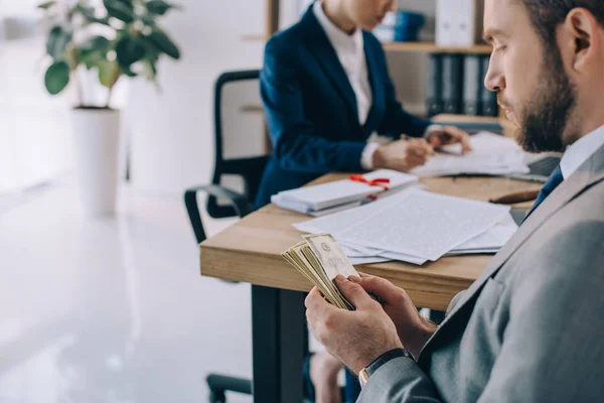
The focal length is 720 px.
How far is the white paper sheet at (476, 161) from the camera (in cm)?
184.9
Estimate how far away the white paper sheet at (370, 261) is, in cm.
113.9
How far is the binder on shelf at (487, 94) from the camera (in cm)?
330.1
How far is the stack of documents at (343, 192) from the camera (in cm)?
147.6
